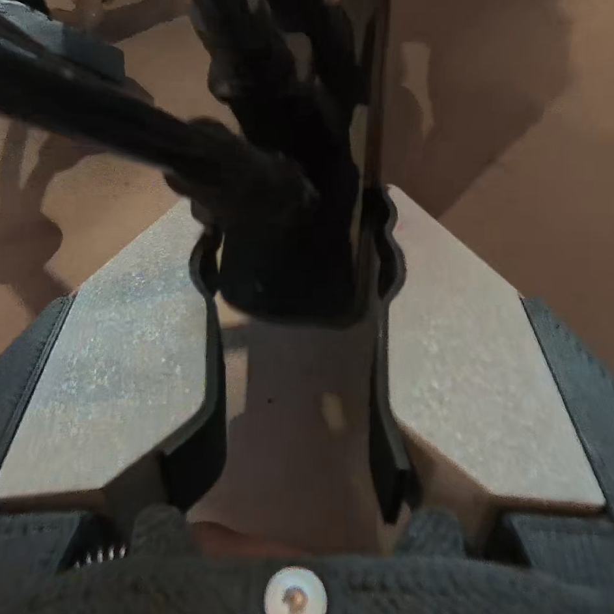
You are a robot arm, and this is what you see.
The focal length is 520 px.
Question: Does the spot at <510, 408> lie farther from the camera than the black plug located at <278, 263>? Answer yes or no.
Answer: No.

